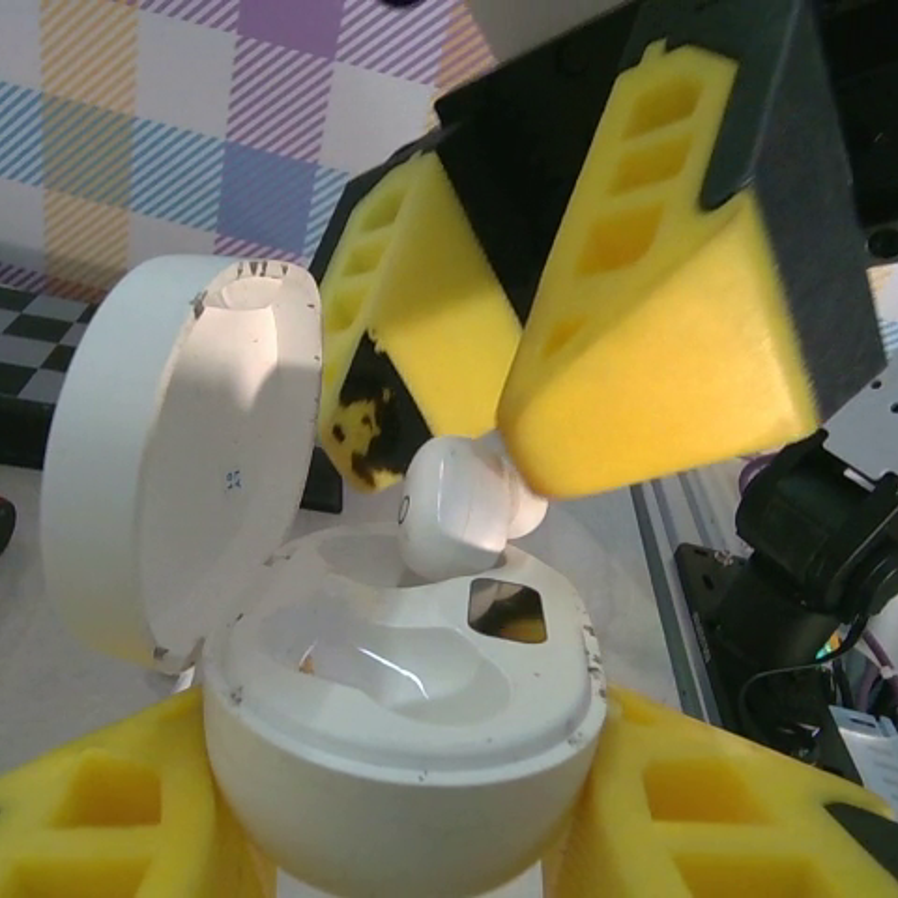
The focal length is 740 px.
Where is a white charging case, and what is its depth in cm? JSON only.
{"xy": [412, 721], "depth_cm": 6.9}
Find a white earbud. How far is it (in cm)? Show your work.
Pixel: (459, 506)
Edge pixels: (401, 550), (512, 463)
Apparent size = sqrt((512 - 401)**2 + (550 - 463)**2) = 141 px
True size ~ 1.8 cm
Depth = focal length * true size / apparent size = 740 * 1.8 / 141 = 9.4 cm
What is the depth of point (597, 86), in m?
0.13
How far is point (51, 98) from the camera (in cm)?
67.5
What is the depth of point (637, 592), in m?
0.51
